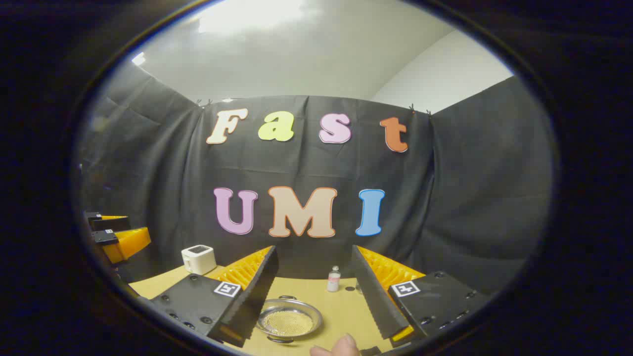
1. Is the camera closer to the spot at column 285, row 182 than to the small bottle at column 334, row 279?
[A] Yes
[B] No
[B] No
